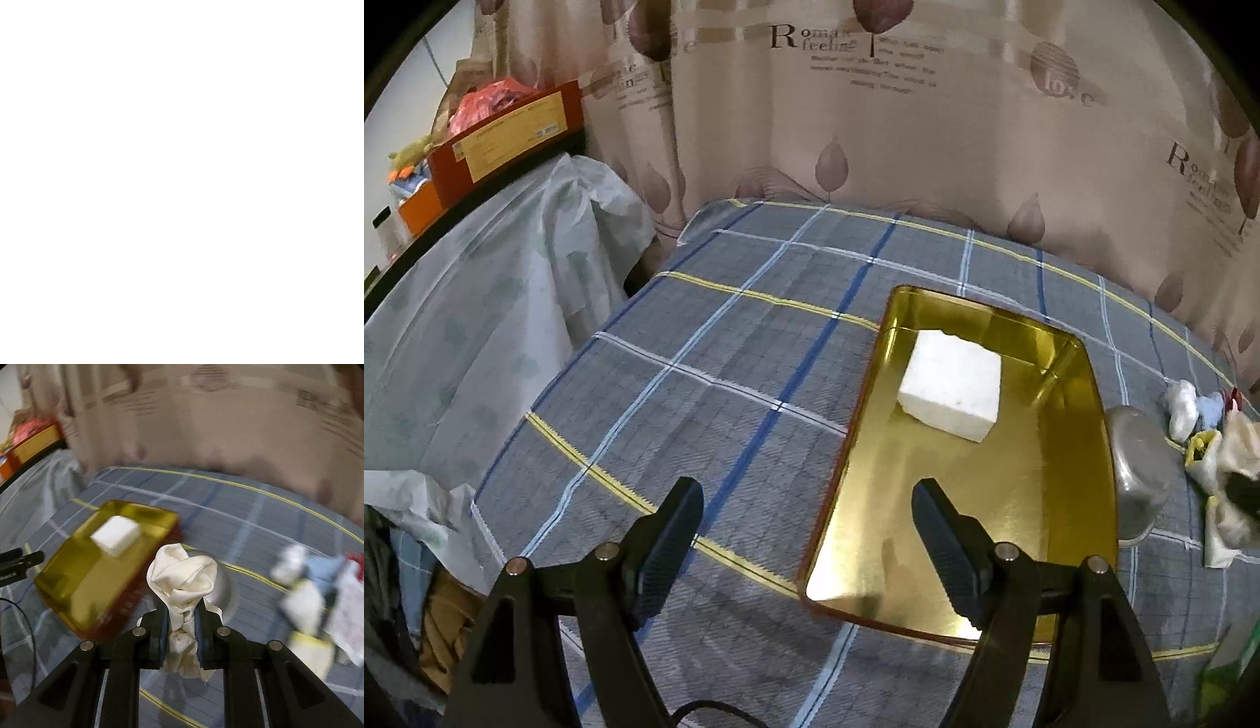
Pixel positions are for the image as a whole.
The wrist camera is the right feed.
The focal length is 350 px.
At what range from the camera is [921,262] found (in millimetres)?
355

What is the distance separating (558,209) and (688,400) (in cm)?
59.3

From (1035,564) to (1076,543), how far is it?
16.4cm

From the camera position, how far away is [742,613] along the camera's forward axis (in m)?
0.154

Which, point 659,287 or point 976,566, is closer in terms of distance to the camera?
point 976,566

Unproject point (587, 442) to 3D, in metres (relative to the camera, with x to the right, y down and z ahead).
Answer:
(-0.169, 0.044, 0.223)

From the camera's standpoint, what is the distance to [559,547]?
0.553ft

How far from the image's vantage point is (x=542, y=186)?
0.434 m

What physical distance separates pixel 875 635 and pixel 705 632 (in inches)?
3.64

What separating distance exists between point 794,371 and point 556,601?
22.4cm

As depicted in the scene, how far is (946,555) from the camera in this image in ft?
0.268

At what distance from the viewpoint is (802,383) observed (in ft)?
0.834

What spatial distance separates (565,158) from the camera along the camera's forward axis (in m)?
0.451

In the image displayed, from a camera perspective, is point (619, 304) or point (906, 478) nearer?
point (906, 478)

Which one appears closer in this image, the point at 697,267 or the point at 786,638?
the point at 786,638

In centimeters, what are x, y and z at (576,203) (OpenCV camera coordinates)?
(-47.2, -37.3, 51.2)

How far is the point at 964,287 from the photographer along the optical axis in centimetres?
32.9
